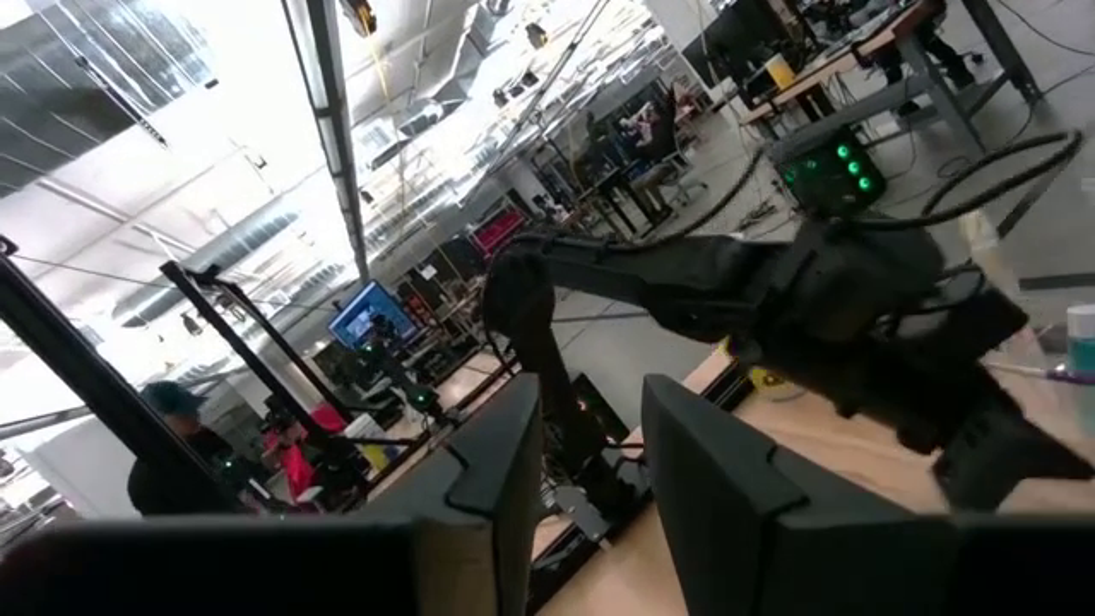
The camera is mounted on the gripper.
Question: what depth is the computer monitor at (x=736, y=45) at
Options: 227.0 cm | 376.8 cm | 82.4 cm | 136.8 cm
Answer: 376.8 cm

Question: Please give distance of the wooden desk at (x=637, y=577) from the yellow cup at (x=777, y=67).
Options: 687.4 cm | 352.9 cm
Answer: 352.9 cm

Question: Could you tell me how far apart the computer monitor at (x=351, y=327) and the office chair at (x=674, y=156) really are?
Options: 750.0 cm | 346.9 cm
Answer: 346.9 cm

